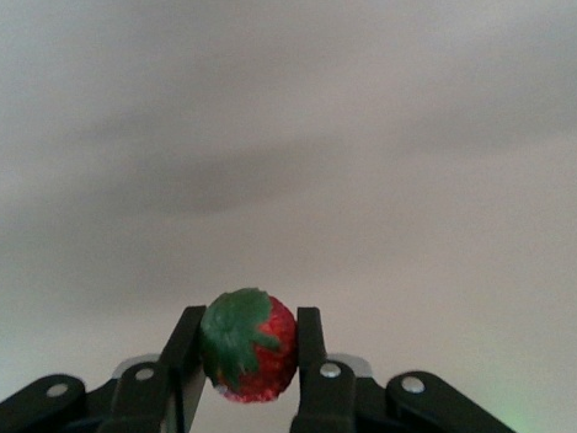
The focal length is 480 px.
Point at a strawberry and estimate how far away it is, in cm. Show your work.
Pixel: (247, 327)
Edges: (246, 288), (250, 401)
Size in the image = √((250 - 246)² + (401 - 288)²) = 113 px
Actual size ≈ 3.1 cm
Depth = focal length · actual size / size in the image = 480 · 3.1 / 113 = 13.2 cm
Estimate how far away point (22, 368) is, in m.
0.399
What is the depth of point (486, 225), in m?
0.283
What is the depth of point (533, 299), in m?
0.314
